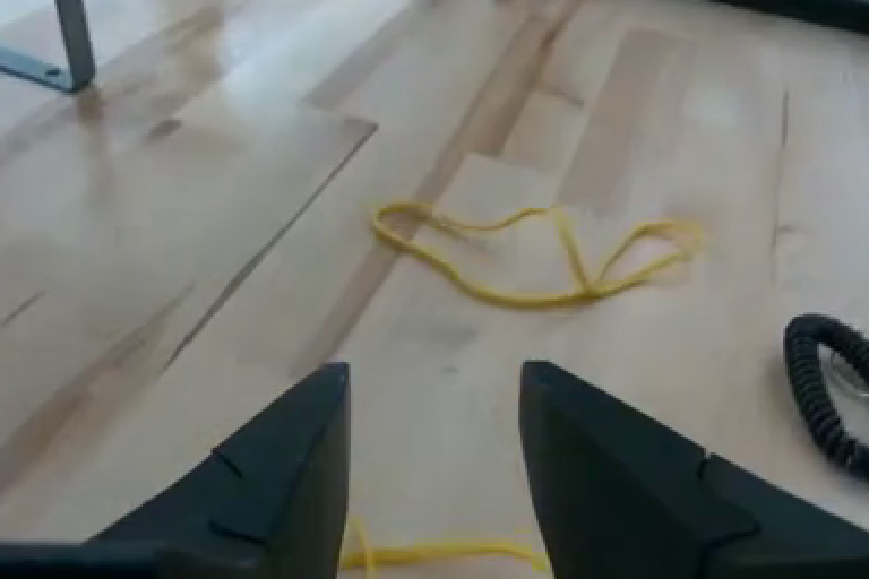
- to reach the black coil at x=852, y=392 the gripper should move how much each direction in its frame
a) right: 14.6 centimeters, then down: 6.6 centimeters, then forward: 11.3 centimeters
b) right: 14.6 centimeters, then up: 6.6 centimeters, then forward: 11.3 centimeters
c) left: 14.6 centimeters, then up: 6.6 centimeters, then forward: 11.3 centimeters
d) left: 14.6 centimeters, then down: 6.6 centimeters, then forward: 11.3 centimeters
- a) right: 14.6 centimeters, then down: 6.6 centimeters, then forward: 11.3 centimeters
